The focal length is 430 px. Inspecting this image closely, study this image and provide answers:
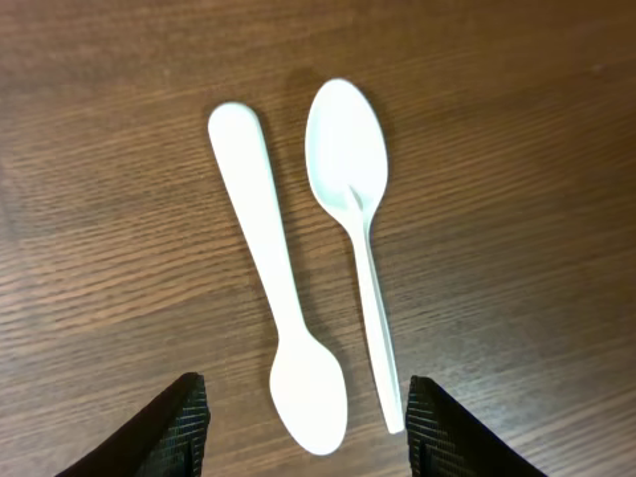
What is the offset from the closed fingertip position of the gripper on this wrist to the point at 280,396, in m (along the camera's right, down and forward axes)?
(-0.014, 0.037, 0.100)

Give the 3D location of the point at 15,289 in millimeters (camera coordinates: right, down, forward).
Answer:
(-128, 22, 177)

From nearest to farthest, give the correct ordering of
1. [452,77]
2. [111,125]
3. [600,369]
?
1. [111,125]
2. [452,77]
3. [600,369]

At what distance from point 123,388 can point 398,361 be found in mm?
129

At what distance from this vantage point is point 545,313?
0.229 meters

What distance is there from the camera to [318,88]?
0.653 ft

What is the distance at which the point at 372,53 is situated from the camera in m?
0.203

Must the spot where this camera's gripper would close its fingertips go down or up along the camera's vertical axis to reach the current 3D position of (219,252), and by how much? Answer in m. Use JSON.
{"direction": "up", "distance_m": 0.028}

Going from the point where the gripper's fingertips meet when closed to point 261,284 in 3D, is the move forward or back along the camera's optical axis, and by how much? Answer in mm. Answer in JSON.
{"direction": "forward", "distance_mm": 104}

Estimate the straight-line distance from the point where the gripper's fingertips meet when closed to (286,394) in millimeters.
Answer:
107

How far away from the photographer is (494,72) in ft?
0.710

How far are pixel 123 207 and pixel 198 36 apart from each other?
0.082m

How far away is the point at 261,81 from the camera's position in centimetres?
19.4

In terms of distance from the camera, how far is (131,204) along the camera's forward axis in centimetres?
18.5

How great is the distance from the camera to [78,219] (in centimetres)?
18.1

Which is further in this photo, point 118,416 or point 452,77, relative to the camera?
point 452,77

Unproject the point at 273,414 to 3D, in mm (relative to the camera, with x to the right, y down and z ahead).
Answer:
(-21, 83, 202)

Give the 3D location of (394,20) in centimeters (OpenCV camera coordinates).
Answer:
(3.6, -10.4, 20.5)

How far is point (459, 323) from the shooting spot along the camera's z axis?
0.719ft

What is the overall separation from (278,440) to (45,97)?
0.185 m

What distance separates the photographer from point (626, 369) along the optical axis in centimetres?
24.1

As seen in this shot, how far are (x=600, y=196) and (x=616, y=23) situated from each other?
92 mm

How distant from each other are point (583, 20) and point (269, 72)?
0.549 ft

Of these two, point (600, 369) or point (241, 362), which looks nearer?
point (241, 362)

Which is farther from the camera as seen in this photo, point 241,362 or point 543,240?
point 543,240

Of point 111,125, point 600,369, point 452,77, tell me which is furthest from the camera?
point 600,369

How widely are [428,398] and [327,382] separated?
12.4cm
